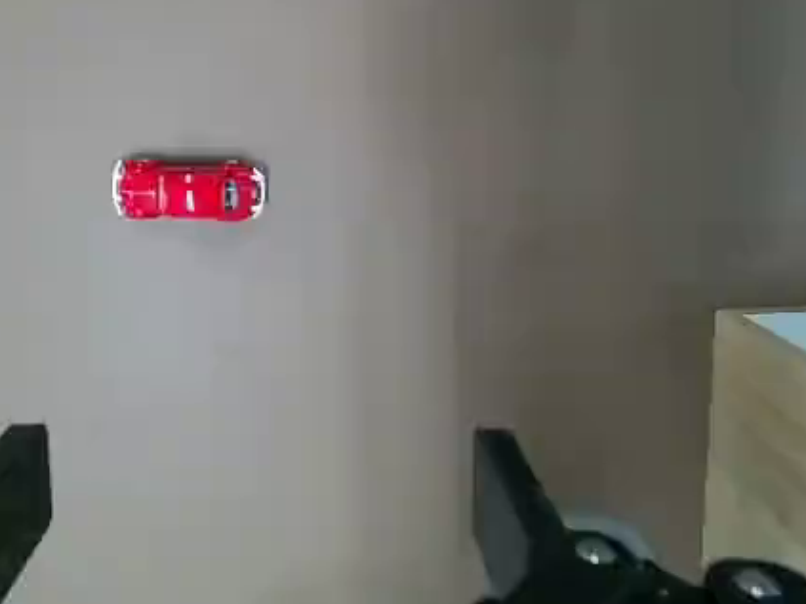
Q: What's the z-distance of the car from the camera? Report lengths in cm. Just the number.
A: 55.9
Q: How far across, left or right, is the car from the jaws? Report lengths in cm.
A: left 8.5
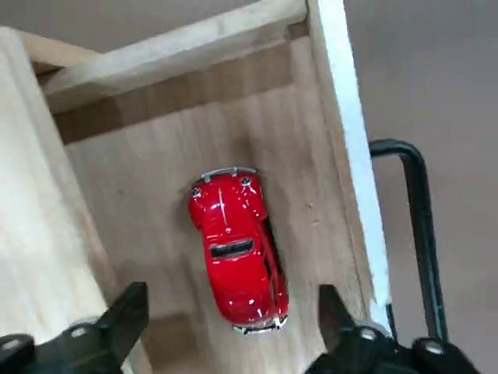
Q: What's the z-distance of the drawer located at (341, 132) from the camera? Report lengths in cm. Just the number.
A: 13.0
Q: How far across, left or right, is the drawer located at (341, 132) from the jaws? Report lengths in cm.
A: right 4.8
